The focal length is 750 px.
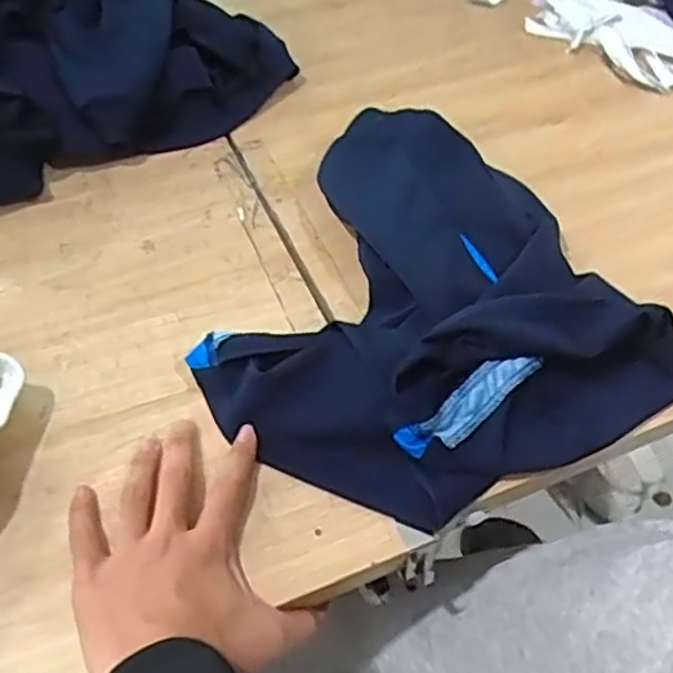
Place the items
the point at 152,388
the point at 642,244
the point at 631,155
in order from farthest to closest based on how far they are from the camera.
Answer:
the point at 631,155, the point at 642,244, the point at 152,388

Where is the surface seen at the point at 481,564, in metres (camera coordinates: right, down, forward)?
(0.115, 0.181, 0.597)

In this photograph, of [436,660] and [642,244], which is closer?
[436,660]

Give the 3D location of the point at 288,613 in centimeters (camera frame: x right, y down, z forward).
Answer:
(-3.1, 17.9, 48.7)

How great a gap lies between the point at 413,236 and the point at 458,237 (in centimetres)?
3.7

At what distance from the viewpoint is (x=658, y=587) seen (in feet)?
1.630

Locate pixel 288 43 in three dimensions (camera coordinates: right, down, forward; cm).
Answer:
(-5.7, -34.8, 88.5)

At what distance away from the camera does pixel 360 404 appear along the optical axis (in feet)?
1.790

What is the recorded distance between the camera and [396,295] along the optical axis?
2.001 ft

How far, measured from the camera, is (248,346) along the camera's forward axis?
582 mm

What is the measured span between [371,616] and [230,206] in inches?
15.53

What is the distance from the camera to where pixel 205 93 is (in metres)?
0.782

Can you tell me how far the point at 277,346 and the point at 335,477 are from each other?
0.114 meters

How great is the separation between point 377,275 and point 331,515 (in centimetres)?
20.9

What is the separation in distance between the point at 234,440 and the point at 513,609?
238mm

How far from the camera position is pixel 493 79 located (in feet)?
2.851

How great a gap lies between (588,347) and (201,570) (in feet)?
1.050

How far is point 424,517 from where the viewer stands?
0.513 meters

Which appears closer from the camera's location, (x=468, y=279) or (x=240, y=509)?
(x=240, y=509)

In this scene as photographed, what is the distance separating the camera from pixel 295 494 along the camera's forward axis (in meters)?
0.531

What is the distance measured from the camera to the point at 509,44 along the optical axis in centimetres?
90.7

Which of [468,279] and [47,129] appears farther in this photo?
[47,129]

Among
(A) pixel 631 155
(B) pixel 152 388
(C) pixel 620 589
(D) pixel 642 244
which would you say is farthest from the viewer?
(A) pixel 631 155
